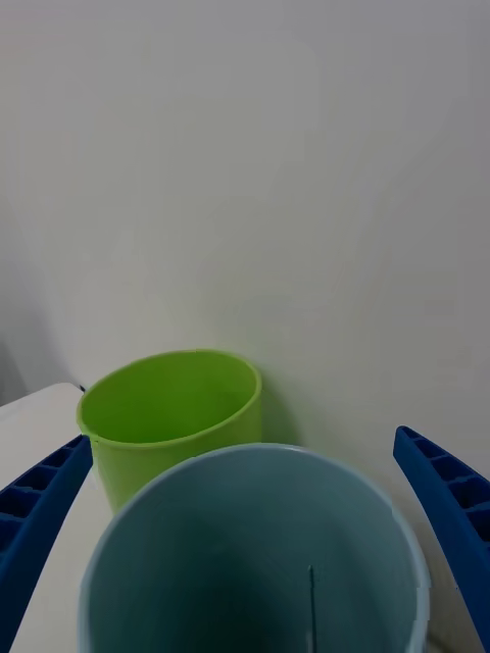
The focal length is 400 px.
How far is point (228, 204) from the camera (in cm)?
35.7
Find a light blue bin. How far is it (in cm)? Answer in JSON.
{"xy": [255, 550], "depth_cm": 28.9}
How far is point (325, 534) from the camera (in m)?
0.266
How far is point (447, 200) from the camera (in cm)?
23.0
